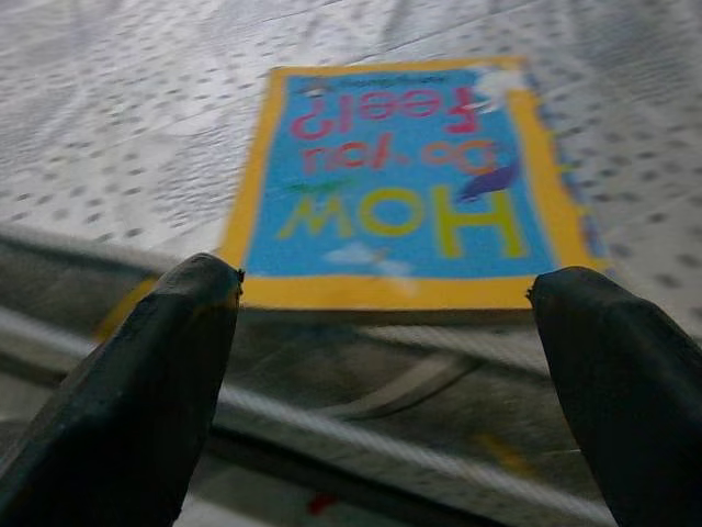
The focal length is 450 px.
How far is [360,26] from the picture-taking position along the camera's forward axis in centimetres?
35.7

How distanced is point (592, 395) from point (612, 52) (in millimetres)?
307

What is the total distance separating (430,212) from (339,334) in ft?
0.238

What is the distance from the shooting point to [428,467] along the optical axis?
22.1 centimetres

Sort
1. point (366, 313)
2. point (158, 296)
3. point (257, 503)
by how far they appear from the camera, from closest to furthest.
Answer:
point (158, 296) < point (366, 313) < point (257, 503)

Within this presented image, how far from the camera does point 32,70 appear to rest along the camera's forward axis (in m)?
0.378

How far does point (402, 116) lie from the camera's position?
267 mm

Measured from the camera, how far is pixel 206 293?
81 millimetres

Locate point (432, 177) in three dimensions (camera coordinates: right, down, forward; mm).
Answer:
(42, -43, 231)

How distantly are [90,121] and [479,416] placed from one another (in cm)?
31.7

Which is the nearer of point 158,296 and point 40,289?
point 158,296

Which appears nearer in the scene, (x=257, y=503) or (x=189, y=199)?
(x=189, y=199)

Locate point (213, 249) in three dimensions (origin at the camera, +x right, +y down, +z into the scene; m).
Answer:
(-0.070, -0.005, 0.228)

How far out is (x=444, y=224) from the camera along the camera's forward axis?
0.686 feet

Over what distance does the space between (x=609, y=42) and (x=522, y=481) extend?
0.954 feet

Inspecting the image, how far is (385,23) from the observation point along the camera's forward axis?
356mm

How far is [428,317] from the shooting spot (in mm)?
186

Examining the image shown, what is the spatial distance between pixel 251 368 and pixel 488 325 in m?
0.118

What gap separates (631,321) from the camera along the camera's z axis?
70mm

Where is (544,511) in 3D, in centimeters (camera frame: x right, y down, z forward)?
(9.2, 11.9, 21.1)

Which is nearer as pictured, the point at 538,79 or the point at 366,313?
the point at 366,313

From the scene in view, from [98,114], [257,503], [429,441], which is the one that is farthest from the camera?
[257,503]

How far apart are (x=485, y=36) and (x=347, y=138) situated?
154 mm
